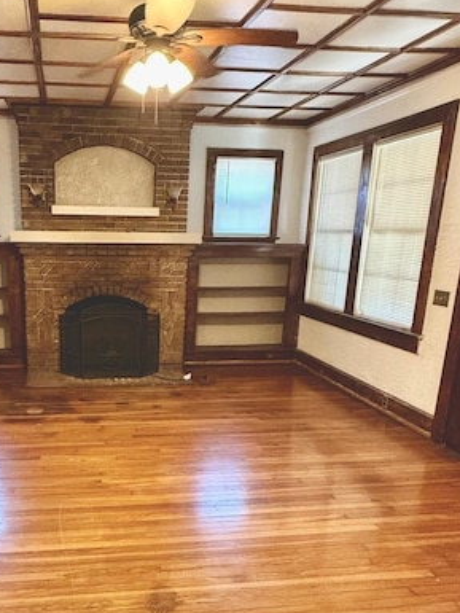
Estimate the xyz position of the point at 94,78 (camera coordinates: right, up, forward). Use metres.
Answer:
(-1.17, 1.81, 4.60)

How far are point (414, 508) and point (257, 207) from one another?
13.7 feet

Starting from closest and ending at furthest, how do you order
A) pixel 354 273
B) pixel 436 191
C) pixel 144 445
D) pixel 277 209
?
1. pixel 144 445
2. pixel 436 191
3. pixel 354 273
4. pixel 277 209

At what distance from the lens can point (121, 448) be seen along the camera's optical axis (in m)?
3.74

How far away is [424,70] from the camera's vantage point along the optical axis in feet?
15.7

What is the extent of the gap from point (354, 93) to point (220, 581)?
175 inches

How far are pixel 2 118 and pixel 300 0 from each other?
3531 mm

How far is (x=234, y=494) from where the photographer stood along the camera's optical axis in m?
3.18

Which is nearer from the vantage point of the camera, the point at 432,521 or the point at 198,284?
the point at 432,521

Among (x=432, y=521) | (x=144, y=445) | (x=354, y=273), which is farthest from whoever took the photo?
(x=354, y=273)

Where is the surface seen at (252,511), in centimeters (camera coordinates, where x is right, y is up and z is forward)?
(11, -119, 299)

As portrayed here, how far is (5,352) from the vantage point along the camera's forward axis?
5.75m

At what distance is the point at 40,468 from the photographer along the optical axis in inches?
129

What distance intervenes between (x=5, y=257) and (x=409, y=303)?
13.2 ft

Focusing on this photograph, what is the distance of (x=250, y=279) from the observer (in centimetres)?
675

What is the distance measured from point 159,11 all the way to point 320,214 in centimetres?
388

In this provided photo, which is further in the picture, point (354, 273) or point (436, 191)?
point (354, 273)

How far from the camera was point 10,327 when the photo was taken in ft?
18.9

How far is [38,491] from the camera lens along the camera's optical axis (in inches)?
116

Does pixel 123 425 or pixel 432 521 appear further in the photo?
pixel 123 425

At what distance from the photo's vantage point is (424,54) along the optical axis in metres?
4.42

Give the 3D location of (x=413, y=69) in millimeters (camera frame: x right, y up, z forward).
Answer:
(1298, 1725, 4778)

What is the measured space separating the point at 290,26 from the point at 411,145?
1.72 m
